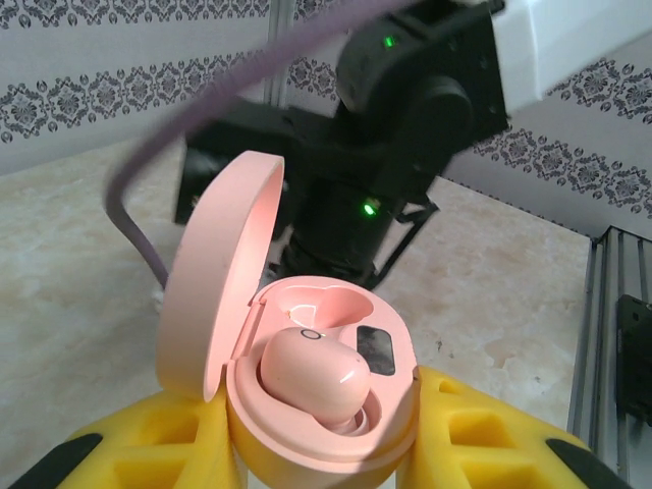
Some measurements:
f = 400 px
The z-distance from the camera to the surface at (491, 409) is 0.069 m.
The surface at (92, 91) lies at roughly 0.590 m from the camera.
Measured from the camera, the surface at (147, 310) sits behind the surface at (83, 372) by 0.061 m.
In this photo, of the surface at (345, 285) and the surface at (280, 352), the more distant one is the surface at (345, 285).
The direct distance between the surface at (491, 409) and the surface at (147, 310) works out to 0.376 m.
The surface at (189, 16) lies at roughly 0.674 m from the camera.
